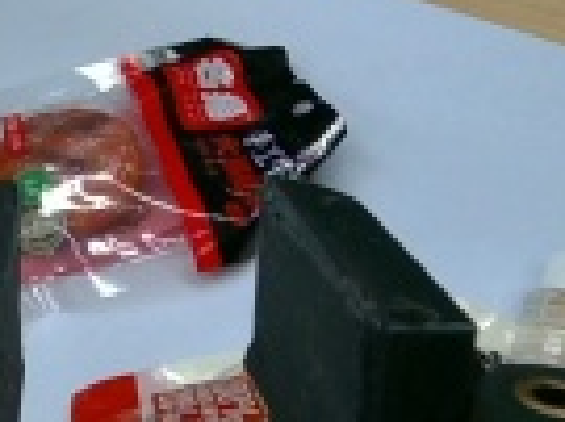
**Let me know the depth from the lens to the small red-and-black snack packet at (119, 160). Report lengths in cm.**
That's 32.5 cm.

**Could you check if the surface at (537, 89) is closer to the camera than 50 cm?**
yes

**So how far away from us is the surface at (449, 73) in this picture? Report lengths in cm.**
The camera is 39.6 cm from the surface at (449, 73).

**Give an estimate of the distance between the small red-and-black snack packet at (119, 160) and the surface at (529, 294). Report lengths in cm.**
Looks like 14.2 cm.

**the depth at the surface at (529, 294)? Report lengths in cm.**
Depth: 31.6 cm.

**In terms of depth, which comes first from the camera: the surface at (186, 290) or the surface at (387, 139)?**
Looks like the surface at (186, 290).

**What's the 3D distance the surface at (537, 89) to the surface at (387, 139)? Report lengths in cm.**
6.6 cm

